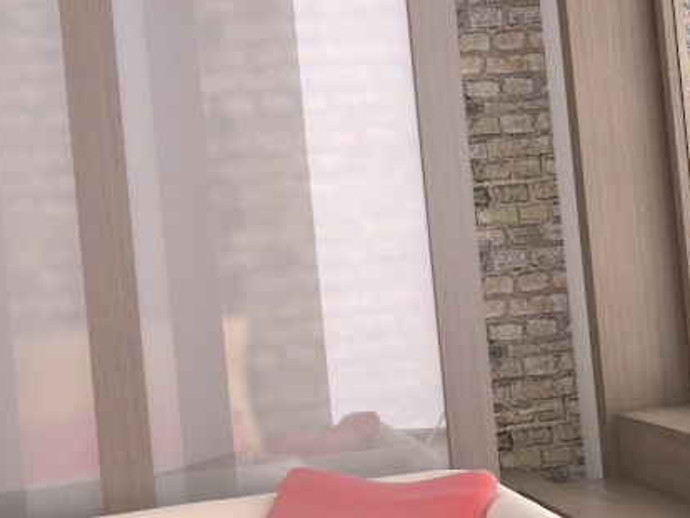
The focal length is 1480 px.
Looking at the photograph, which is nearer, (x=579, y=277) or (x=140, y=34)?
(x=140, y=34)

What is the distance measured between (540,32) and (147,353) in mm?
3472

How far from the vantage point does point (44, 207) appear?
9.90 ft

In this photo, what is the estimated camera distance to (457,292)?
3080mm

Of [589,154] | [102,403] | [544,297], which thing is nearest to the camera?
[102,403]

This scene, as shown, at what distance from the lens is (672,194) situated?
5680mm

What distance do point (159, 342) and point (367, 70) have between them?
2.28 ft

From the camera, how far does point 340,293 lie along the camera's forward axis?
3.06m

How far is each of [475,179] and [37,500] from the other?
10.8ft

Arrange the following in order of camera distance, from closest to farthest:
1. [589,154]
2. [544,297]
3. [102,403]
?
[102,403]
[589,154]
[544,297]

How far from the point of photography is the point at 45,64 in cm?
302

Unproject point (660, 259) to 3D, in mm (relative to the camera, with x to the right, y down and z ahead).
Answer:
(1228, 2, 5670)

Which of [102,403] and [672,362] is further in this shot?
[672,362]

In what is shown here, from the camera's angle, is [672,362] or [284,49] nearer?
[284,49]

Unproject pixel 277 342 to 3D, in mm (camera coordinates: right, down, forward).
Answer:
(-134, 168, 3035)

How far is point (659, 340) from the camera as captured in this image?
5663mm

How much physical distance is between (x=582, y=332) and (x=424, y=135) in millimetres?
3011

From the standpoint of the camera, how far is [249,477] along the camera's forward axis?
9.92ft

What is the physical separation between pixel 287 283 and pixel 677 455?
241 cm

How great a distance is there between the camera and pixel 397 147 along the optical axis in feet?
10.1

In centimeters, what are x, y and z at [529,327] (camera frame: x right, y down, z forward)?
(76, 28, 604)

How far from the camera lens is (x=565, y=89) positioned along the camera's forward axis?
5729mm

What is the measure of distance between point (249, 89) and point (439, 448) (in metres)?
0.84
